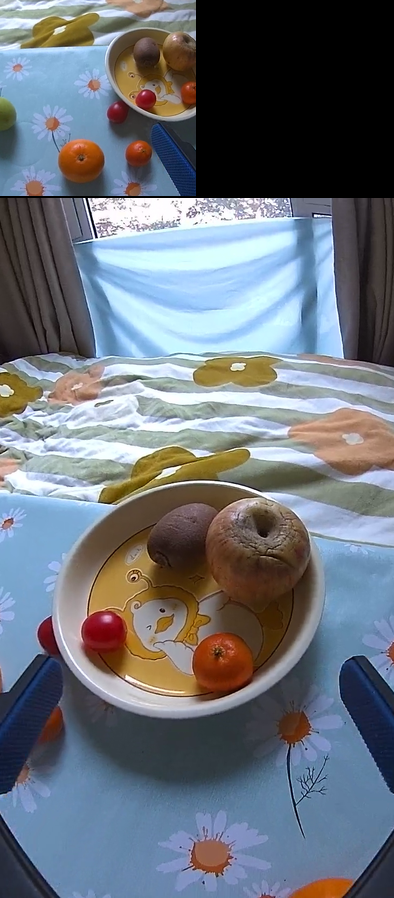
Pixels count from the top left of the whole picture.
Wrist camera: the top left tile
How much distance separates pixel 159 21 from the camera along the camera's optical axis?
713mm

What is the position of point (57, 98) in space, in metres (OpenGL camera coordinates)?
(-0.066, -0.001, -0.304)

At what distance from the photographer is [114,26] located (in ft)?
2.149

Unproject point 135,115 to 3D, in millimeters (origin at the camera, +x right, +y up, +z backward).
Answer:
(60, -28, -299)

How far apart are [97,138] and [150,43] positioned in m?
0.188

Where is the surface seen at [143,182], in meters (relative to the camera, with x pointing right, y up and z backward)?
(0.067, -0.123, -0.246)

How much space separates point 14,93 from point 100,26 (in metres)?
0.447

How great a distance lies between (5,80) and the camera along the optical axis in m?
0.310

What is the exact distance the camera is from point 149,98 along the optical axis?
0.912ft

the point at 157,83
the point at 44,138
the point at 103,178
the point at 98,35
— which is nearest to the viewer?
the point at 103,178

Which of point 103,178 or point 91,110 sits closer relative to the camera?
point 103,178

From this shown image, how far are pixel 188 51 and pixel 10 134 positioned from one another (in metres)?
0.316

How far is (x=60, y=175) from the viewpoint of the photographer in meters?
0.244

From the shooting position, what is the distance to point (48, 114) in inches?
11.32

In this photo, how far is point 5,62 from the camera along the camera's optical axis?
33.0cm

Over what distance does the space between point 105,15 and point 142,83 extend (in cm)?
44.8

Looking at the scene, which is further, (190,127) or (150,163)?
(190,127)

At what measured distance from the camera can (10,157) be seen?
0.807ft

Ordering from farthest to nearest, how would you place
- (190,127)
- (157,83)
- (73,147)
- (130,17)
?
(130,17) > (157,83) > (190,127) > (73,147)

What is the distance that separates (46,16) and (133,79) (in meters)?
0.541

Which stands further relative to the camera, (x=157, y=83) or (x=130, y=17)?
(x=130, y=17)

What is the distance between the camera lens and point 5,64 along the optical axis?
328 millimetres

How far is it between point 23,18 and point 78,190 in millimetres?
688
